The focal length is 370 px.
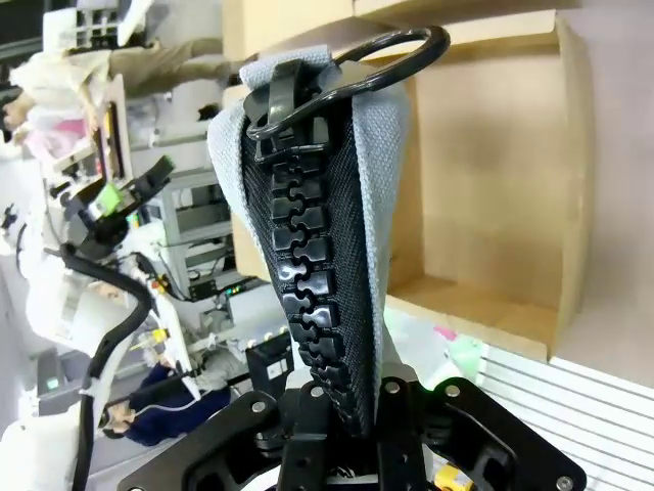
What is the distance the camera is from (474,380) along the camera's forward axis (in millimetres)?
558

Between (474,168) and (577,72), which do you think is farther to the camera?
(474,168)

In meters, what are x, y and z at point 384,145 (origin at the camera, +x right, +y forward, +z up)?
(0.014, 0.087, 0.026)

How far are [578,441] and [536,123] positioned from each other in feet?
1.549

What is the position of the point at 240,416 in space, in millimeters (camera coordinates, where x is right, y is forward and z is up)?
(-26, 102, -48)

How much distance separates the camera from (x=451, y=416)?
0.097 meters

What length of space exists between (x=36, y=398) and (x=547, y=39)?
17.835 feet

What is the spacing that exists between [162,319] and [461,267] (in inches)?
80.80

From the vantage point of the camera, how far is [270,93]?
8.9 cm

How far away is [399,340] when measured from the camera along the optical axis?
23.00 inches

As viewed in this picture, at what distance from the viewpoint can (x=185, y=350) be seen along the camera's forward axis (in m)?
1.880

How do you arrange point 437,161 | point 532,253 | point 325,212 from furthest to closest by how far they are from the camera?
1. point 437,161
2. point 532,253
3. point 325,212

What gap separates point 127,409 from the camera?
6.546 ft

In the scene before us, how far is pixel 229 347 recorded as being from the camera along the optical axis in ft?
7.024

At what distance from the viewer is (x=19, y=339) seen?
3.626 meters

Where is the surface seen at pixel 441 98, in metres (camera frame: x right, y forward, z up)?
(0.114, 0.335, 0.153)

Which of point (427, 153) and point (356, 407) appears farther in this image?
point (427, 153)

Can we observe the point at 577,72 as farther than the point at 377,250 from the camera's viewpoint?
Yes

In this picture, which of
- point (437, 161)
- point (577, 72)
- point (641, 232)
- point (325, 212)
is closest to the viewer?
point (325, 212)

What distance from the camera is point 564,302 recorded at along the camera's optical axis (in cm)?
22.0

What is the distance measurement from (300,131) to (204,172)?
2.110m

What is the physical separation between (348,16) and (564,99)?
0.201m

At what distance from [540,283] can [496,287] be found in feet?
0.158
